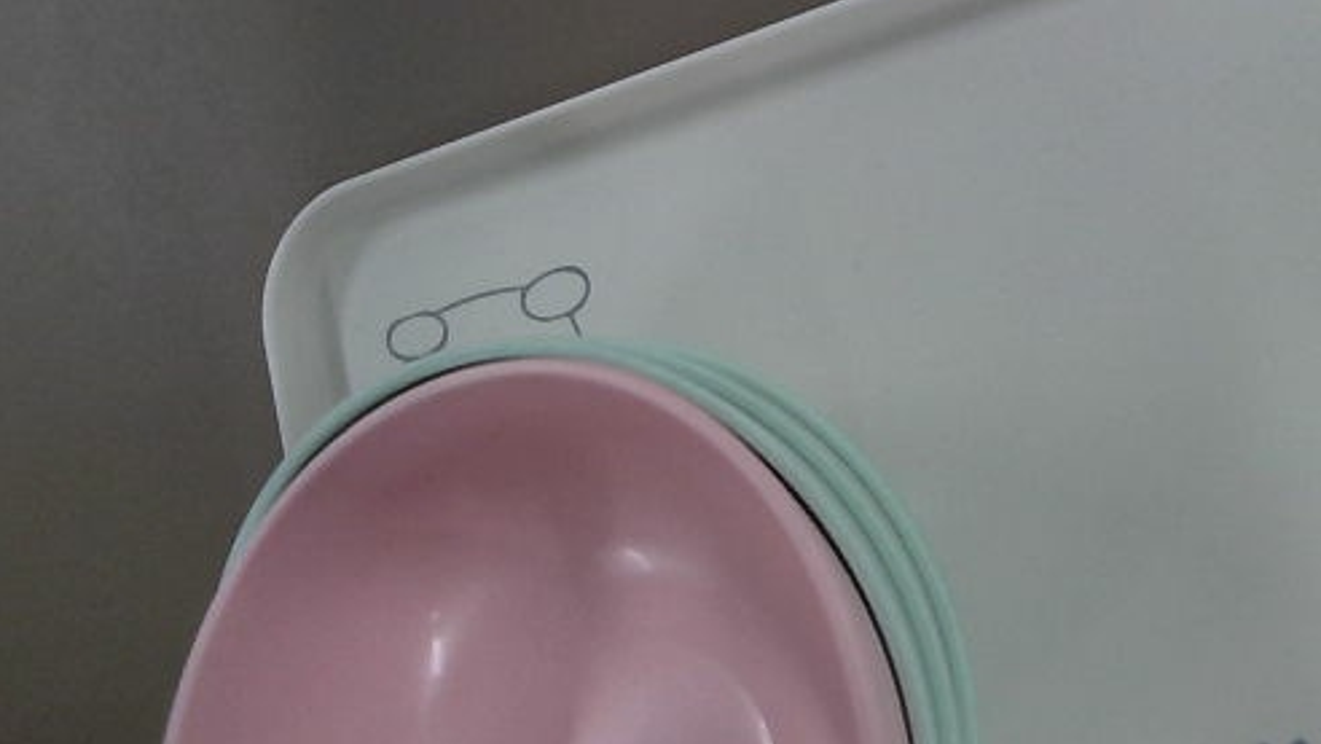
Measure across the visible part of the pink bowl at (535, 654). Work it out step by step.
Actual size ≈ 12.4 cm
Edges: (197, 640), (876, 640)
Size in pixels = 876 - 197 = 679 px
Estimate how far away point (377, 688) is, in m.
0.245
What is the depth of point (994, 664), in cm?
26.0
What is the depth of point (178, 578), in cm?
34.6
